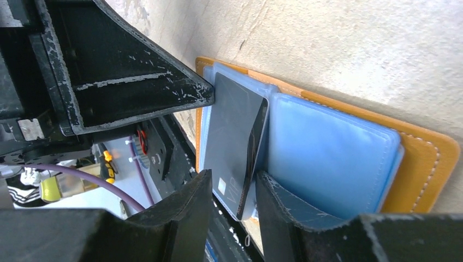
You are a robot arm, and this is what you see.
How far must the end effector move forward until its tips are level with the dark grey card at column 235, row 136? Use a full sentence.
Along where the gripper points, the separation between its tips and the dark grey card at column 235, row 136 is 0.018 m.

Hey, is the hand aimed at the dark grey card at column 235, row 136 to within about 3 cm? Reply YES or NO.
YES

